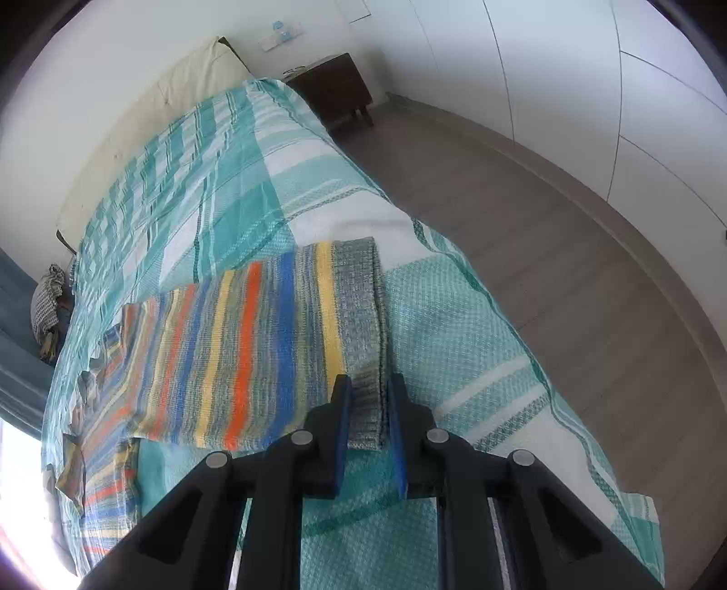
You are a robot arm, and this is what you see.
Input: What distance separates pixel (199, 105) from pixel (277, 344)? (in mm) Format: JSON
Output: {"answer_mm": 1500}
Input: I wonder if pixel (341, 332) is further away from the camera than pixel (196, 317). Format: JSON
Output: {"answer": false}
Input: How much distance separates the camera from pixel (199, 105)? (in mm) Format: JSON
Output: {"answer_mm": 901}
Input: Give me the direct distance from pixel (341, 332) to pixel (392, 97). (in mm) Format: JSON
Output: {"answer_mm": 1744}
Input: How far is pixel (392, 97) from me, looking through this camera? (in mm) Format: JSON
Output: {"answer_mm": 1299}
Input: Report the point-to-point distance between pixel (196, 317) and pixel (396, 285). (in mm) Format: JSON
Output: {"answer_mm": 147}
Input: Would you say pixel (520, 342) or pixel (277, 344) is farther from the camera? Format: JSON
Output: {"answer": "pixel (277, 344)"}
